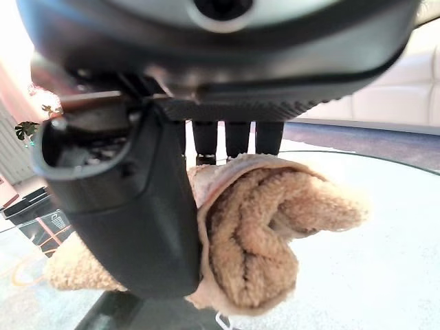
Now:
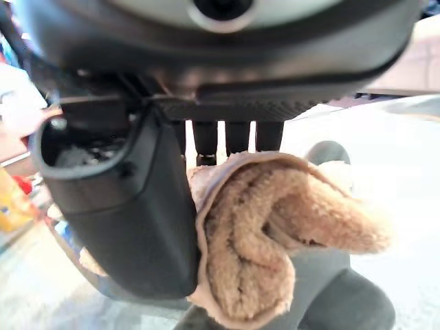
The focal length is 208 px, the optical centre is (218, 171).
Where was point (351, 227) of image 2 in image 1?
moved
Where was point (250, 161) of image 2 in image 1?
moved
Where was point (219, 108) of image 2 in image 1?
on the gripper
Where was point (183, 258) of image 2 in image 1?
moved
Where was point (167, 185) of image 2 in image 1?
on the gripper
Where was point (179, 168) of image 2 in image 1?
on the gripper
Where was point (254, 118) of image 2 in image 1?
on the gripper
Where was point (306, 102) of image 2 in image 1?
on the gripper
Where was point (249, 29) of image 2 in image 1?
on the gripper
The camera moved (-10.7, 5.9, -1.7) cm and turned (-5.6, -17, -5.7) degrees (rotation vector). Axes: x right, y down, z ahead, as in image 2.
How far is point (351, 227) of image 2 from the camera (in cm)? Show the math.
Same point in image 1: it moved, so can't triangulate
Estimated depth ~ 7.5 cm
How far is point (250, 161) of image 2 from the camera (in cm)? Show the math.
Same point in image 1: it moved, so can't triangulate
Estimated depth ~ 7.6 cm
